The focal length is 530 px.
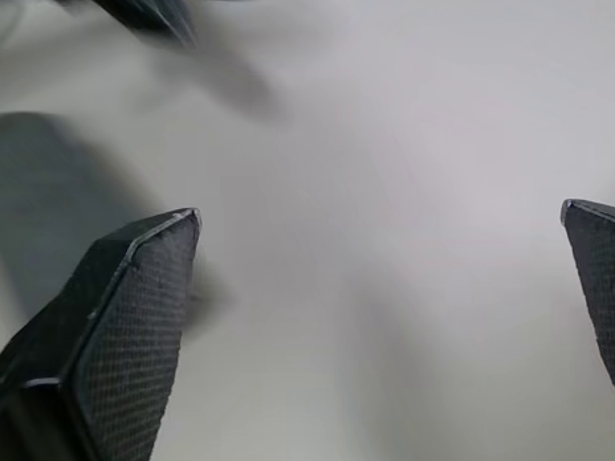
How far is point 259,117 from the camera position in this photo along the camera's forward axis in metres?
0.312

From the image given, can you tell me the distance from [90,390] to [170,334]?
2.5cm

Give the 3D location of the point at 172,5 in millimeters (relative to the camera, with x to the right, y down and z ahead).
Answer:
(-66, -111, 253)

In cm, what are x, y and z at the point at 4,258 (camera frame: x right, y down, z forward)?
(-13.9, 1.3, 24.7)

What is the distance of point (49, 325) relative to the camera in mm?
63

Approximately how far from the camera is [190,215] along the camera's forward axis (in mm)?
99

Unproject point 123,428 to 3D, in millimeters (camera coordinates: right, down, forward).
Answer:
(-23, 25, 69)

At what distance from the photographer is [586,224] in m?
0.091

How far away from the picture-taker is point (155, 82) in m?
0.343

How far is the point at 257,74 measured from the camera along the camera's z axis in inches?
13.57

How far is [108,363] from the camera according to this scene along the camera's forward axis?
6.6 centimetres

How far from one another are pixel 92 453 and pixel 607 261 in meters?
0.080

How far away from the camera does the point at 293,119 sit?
1.014ft

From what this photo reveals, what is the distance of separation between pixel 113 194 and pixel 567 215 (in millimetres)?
230

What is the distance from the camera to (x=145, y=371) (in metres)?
0.076
